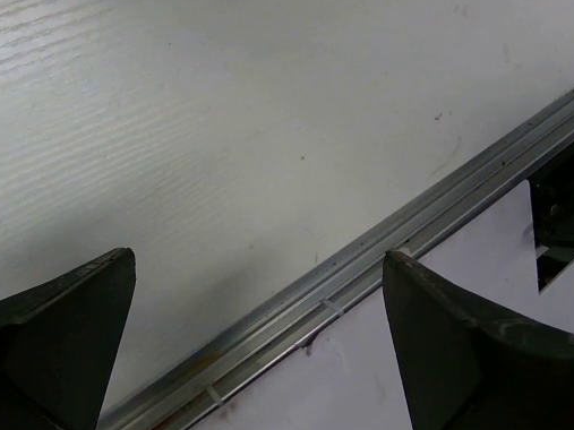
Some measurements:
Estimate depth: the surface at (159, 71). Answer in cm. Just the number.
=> 21.4
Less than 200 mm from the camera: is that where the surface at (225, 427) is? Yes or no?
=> no
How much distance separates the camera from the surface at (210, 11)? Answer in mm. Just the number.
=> 220
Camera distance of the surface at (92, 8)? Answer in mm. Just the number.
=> 195
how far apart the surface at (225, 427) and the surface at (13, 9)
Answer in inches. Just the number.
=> 9.7
